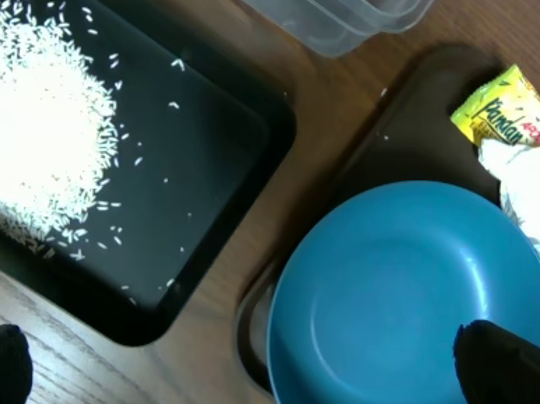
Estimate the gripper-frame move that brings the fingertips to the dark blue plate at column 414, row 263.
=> right by 13.2 cm, down by 12.8 cm, forward by 21.0 cm
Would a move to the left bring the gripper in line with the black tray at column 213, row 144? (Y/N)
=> Y
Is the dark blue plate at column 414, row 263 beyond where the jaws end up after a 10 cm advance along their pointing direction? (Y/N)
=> Y
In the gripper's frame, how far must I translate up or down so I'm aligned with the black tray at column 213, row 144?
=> down by 4.3 cm
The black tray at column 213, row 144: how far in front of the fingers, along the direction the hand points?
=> 23.5 cm
